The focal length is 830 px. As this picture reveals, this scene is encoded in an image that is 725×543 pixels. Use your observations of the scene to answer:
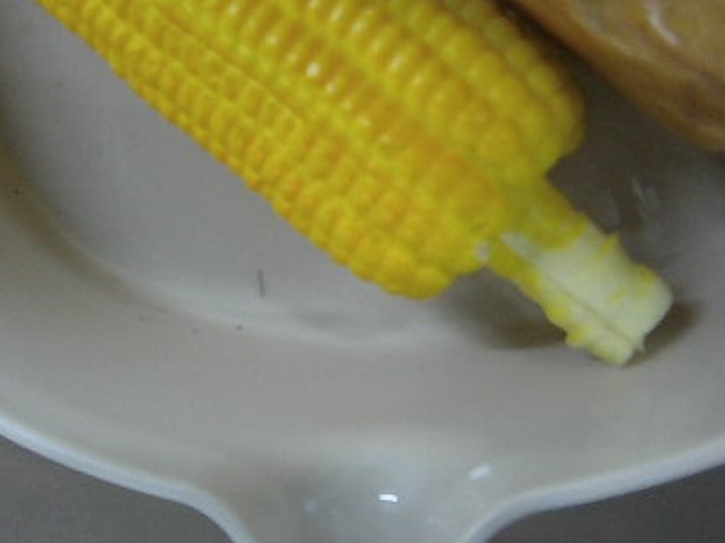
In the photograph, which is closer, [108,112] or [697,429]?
[697,429]

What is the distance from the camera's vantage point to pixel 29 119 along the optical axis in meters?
0.194

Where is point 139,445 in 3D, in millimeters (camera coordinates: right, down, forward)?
(-39, 31, 143)

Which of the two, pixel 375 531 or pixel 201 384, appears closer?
pixel 375 531

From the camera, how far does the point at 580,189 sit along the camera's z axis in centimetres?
17.3

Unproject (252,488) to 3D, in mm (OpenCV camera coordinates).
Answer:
(-19, 37, 139)

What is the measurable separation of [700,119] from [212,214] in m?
0.101

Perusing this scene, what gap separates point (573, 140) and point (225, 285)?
0.082 meters

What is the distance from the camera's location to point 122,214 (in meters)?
0.191

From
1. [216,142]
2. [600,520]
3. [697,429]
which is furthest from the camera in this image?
[600,520]

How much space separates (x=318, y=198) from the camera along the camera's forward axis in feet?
0.481

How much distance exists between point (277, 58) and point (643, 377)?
84 millimetres

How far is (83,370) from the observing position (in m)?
0.160

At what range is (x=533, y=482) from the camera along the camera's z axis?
128mm

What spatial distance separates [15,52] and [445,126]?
4.46 inches

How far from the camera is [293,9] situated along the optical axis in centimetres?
14.1

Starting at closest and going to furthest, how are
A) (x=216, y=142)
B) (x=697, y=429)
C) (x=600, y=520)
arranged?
(x=697, y=429)
(x=216, y=142)
(x=600, y=520)

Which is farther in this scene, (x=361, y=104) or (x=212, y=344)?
(x=212, y=344)

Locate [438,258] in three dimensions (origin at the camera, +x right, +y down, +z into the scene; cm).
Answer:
(1.3, -0.2, 14.5)

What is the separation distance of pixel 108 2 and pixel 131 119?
4.0 cm

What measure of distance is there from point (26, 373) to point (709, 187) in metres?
0.137

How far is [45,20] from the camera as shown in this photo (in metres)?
0.193

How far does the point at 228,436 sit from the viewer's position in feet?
0.489
